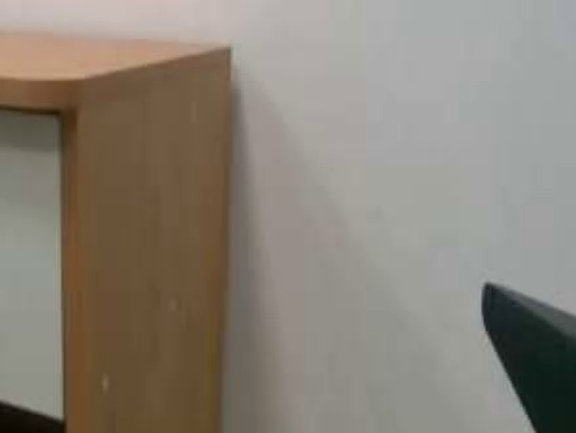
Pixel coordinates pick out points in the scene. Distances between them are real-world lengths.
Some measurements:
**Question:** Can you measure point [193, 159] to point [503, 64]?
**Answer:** ~11.4 in

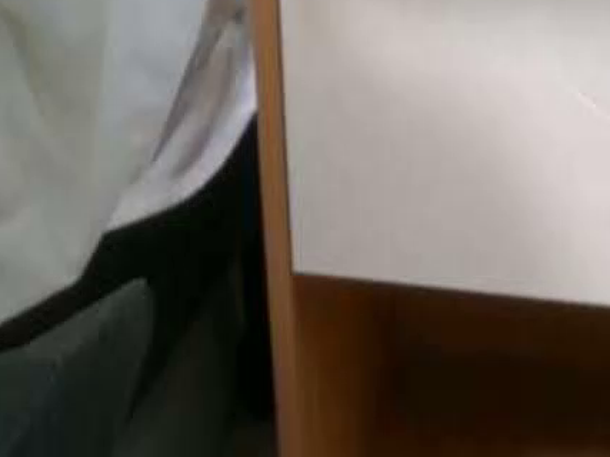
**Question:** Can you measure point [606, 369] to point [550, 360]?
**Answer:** ~2.0 in

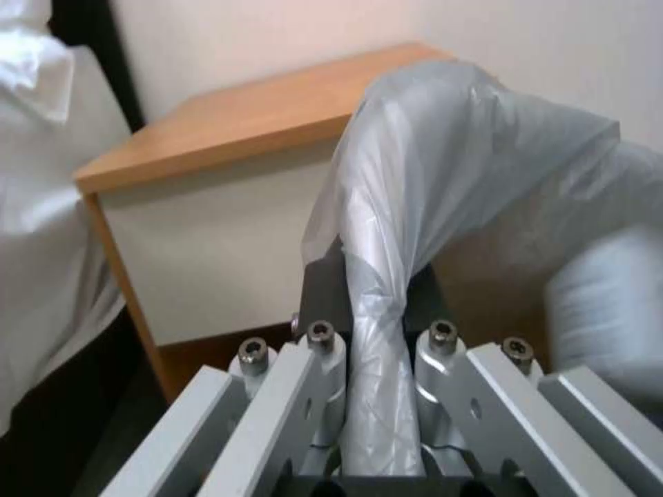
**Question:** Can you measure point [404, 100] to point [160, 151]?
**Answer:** ~10.7 in

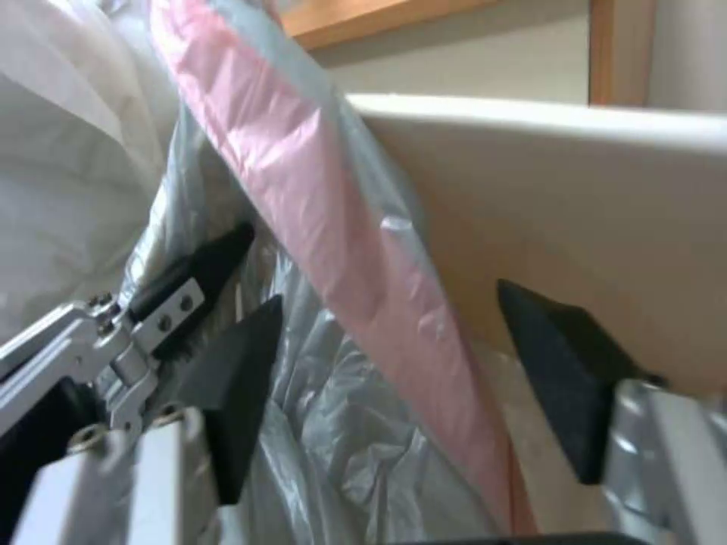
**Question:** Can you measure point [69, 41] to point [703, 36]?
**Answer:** ~26.4 in

